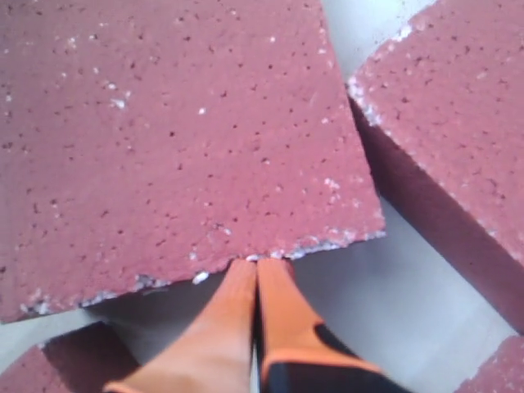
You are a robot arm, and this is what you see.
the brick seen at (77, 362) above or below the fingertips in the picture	below
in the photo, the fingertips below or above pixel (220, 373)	above
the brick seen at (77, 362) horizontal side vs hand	left
